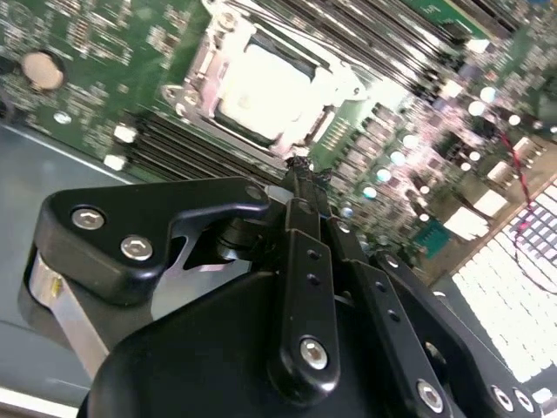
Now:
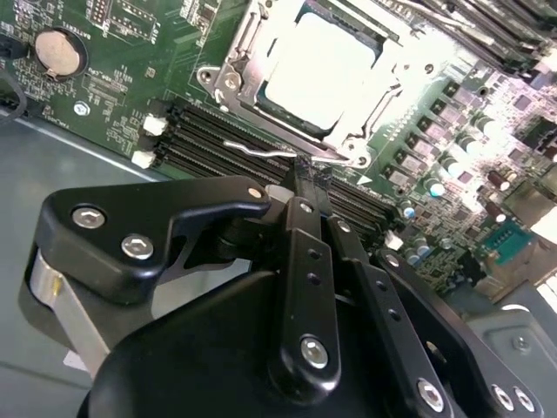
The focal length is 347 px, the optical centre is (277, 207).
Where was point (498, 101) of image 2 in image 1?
[415, 119]
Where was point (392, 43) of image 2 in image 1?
[323, 70]
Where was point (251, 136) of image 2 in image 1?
[210, 144]
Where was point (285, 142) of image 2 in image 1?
[238, 149]
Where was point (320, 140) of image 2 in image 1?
[268, 149]
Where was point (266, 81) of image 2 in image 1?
[221, 98]
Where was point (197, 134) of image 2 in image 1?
[163, 142]
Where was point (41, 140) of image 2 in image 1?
[25, 144]
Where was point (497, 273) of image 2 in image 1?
[425, 266]
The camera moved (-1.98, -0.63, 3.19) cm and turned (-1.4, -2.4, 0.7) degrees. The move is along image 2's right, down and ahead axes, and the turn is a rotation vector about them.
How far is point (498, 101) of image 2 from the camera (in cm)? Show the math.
In image 1: (415, 119)
Lens distortion: small
Corrected for the turn = (415, 119) rotated by (1.4, 2.4, -0.7) degrees = (432, 106)
Parallax in x = 432 - 498 = -66 px
Pixels from centre = 432 - 277 = 155 px
Depth = (focal length * move right - pixels from centre * move ahead) / parallax = (347 * (-1.98) - 155 * 3.19) / (-66) = (-687.06 - 494.45) / (-66) = -1181.51 / (-66) = 17.9 cm
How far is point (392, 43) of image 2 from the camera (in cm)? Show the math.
In image 1: (323, 70)
Lens distortion: small
Corrected for the turn = (323, 70) rotated by (1.4, 2.4, -0.7) degrees = (337, 59)
Parallax in x = 337 - 392 = -55 px
Pixels from centre = 337 - 277 = 60 px
Depth = (focal length * move right - pixels from centre * move ahead) / parallax = (347 * (-1.98) - 60 * 3.19) / (-55) = (-687.06 - 191.4) / (-55) = -878.46 / (-55) = 16.0 cm
